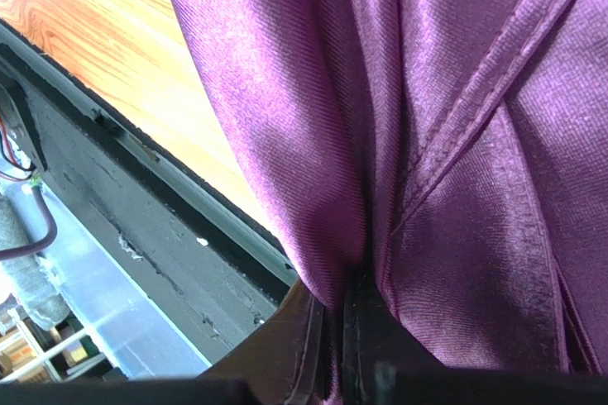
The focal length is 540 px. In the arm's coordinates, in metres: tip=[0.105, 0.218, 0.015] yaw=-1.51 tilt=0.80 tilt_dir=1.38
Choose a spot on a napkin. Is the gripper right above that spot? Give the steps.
Napkin: pixel (607, 168)
Spot straight below the gripper: (352, 261)
Offset right in the picture ≈ 0.056 m
Offset up in the picture ≈ 0.061 m
Picture right, in the arm's axes = (cos(yaw), sin(yaw)) = (cos(-1.51), sin(-1.51)) = (0.061, -0.998)
Picture up, in the arm's axes = (-sin(yaw), cos(yaw)) = (0.998, 0.061)
Move = offset right × picture right + offset up × picture up = 0.056 × (0.061, -0.998) + 0.061 × (0.998, 0.061) = (0.064, -0.052) m
New position = tip + move = (0.105, 0.218) + (0.064, -0.052) = (0.169, 0.166) m
Distance to move = √(0.064² + (-0.052)²) = 0.082 m
Lined up (within 0.02 m)? 0.082 ≥ 0.02, so no
